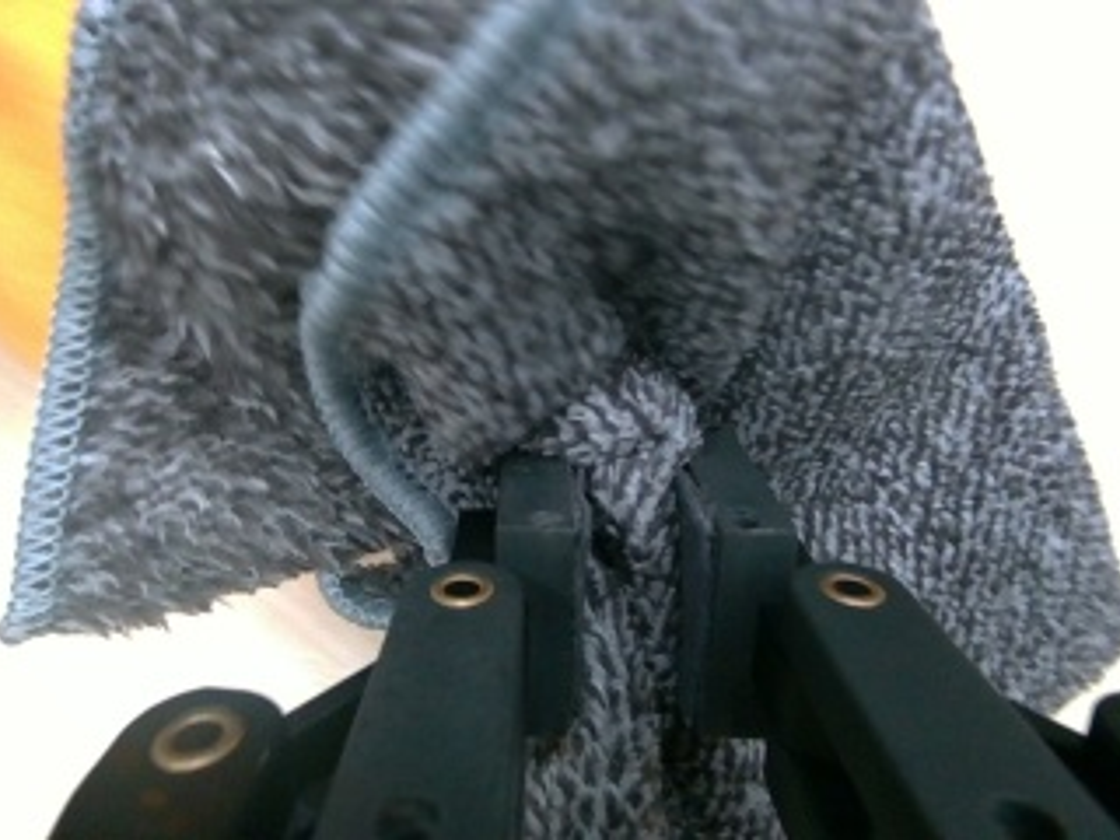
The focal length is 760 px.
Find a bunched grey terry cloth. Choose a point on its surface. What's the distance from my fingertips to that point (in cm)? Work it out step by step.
Where the fingertips would meet: at (605, 463), depth: about 11.2 cm
Bunched grey terry cloth: at (645, 264), depth: about 8.8 cm
Ahead = object depth - fingertip depth = 8.8 - 11.2 = -2.4 cm
Right of the fingertips: about 0.3 cm
Down from the fingertips: about -2.4 cm
Straight-line distance = sqrt(ahead^2 + right^2 + down^2) = sqrt((-2.4)^2 + 0.3^2 + (-2.4)^2) = 3.4 cm
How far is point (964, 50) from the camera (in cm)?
20.4
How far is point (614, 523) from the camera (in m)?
0.088
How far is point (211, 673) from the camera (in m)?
0.142
